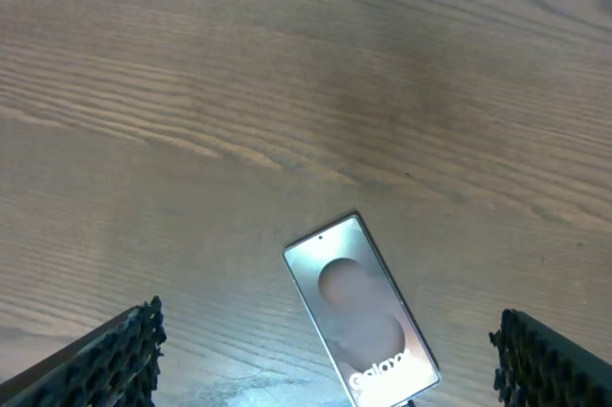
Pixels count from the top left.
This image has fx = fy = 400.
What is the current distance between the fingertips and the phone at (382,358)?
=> Close to 28.3 centimetres.
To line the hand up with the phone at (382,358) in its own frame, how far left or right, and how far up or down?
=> You'd move 3.9 centimetres right and 21.5 centimetres down.
